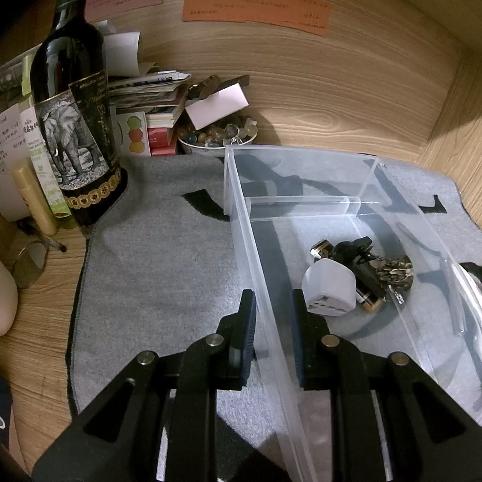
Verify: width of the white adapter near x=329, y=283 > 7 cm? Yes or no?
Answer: no
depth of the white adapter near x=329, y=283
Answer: 15.2 cm
